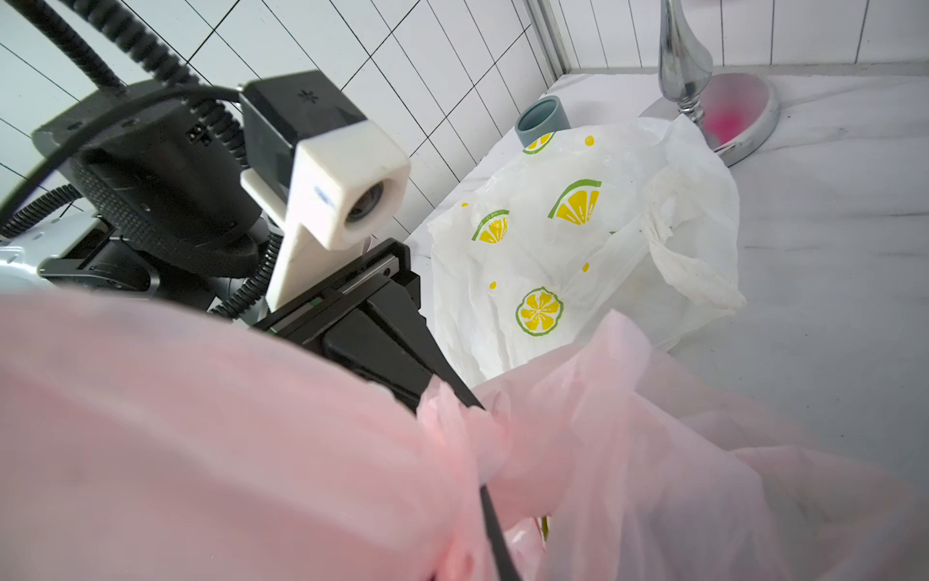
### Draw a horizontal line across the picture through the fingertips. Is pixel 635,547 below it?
Yes.

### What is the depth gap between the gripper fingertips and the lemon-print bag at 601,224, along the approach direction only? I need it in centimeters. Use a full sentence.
Depth-wise, along the approach, the lemon-print bag at 601,224 lies in front of the fingers by 33.6 centimeters.

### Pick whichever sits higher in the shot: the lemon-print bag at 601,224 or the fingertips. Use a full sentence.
In the shot, the lemon-print bag at 601,224 appears higher than the fingertips.

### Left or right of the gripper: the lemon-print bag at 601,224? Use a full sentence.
Relative to the end effector, the lemon-print bag at 601,224 falls on the right.

